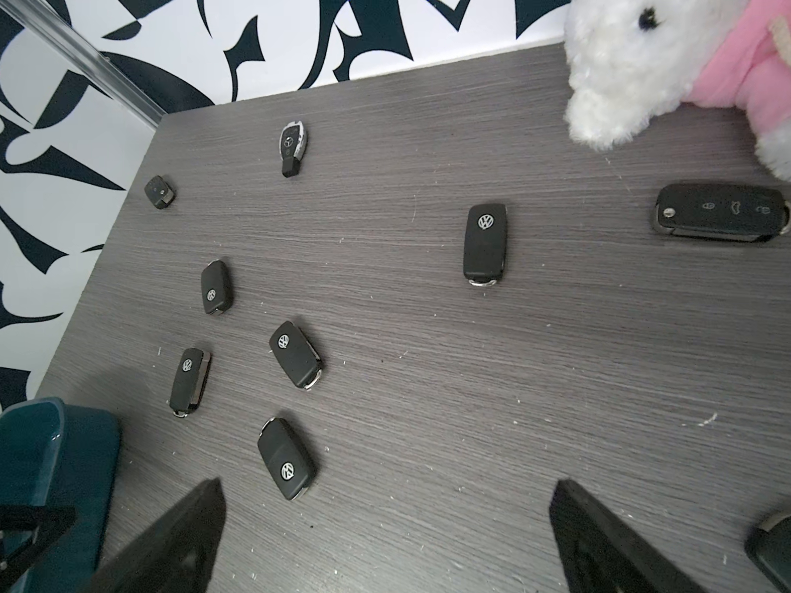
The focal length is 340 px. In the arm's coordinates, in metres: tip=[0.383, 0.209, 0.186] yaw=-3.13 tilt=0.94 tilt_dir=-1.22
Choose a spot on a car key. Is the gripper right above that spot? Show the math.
Car key: pixel (728, 211)
Going straight down, the gripper lands at: (499, 473)
Error right in the image ≈ 0.167 m
Error up in the image ≈ 0.151 m
Image right, in the arm's axes = (cos(yaw), sin(yaw)) = (cos(-3.13), sin(-3.13)) = (-1.000, -0.012)
Image up, in the arm's axes = (-sin(yaw), cos(yaw)) = (0.012, -1.000)
Move = error right × image right + error up × image up = 0.167 × (-1.000, -0.012) + 0.151 × (0.012, -1.000) = (-0.165, -0.153) m
Goal = tip + move = (0.383, 0.209) + (-0.165, -0.153) = (0.218, 0.056) m
Length of the move = √((-0.165)² + (-0.153)²) = 0.225 m
Lined up (within 0.02 m)? 0.225 ≥ 0.02, so no
